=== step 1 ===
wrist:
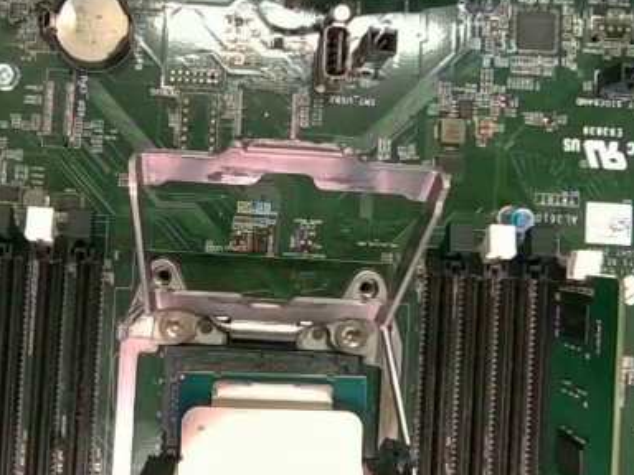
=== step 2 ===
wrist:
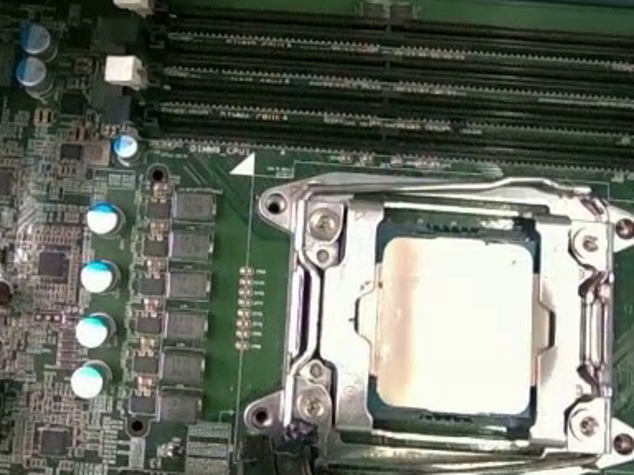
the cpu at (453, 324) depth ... 17.3 cm.
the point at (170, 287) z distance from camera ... 16.6 cm.
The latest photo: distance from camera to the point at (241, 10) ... 17.7 cm.
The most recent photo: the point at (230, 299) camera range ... 17.4 cm.
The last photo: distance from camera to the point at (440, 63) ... 18.4 cm.
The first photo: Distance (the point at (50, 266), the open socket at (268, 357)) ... 6.2 cm.
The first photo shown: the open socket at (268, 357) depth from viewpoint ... 16.5 cm.
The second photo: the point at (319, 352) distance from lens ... 17.2 cm.
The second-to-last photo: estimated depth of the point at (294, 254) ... 18.0 cm.
